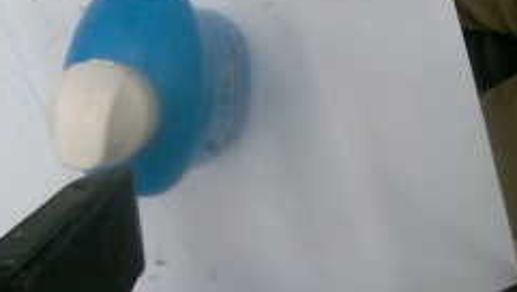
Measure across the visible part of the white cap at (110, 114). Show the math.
Real span ~ 2.9 cm
Endpoints: (54, 114), (157, 114)
Span in the image = 157 - 54 = 103 px
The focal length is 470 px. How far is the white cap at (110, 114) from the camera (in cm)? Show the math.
Depth = focal length * real span / span in the image = 470 * 2.9 / 103 = 13.2 cm
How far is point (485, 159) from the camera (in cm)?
33.4
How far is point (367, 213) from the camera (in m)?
0.34
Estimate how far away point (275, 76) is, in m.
0.33
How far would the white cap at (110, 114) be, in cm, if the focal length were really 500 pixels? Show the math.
Depth = focal length * real span / span in the image = 500 * 2.9 / 103 = 14.1 cm
